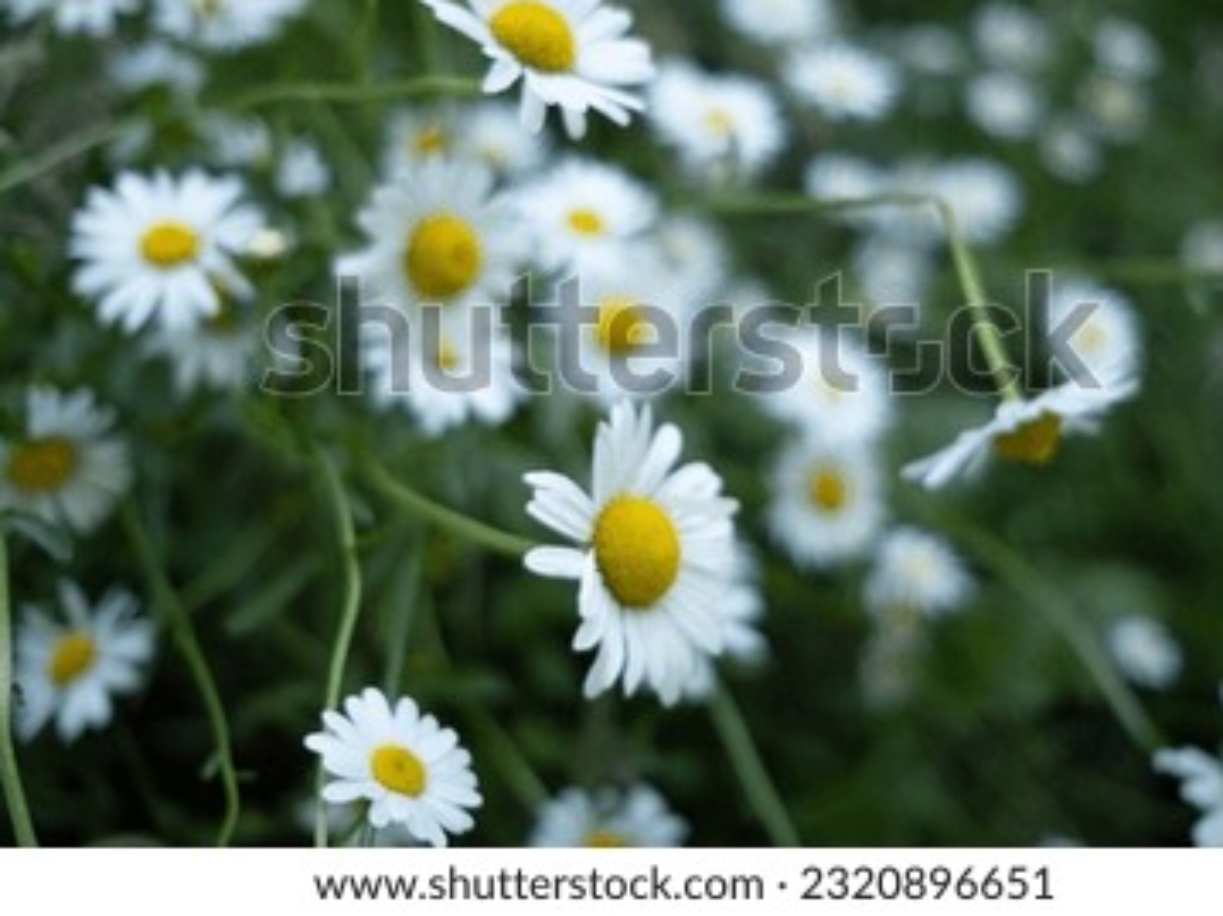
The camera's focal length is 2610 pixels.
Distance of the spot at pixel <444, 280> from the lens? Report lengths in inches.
Roughly 16.0 inches.
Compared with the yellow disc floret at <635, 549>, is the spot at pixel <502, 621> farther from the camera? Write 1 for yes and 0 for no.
1
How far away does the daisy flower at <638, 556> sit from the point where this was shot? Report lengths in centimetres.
Around 35.9 centimetres.
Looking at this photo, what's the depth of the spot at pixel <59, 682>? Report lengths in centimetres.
40.6 centimetres.
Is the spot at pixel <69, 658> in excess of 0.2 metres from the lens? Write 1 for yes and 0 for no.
1
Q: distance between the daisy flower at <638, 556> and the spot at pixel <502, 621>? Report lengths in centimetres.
About 11.9 centimetres apart.
